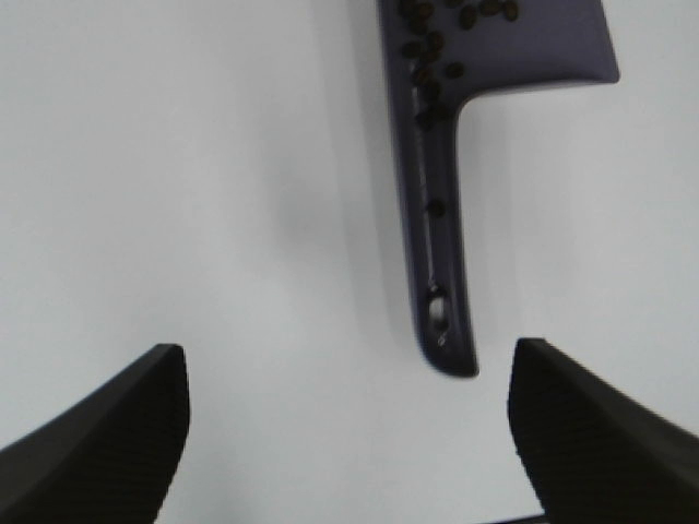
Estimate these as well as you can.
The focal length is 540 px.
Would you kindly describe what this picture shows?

A dark dustpan-like tool with small dark brown bean-like pieces on it lies on a pale surface, with two dark gripper tips at the lower edge of the view.

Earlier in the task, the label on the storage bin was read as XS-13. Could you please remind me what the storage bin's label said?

XS-13

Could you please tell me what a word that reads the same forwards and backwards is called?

It is called a palindrome.

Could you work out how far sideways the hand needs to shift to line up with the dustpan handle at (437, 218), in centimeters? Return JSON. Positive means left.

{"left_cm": -4.9}

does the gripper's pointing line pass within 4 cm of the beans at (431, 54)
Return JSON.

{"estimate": false}

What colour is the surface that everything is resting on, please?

White or pale grey

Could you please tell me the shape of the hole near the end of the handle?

Oval

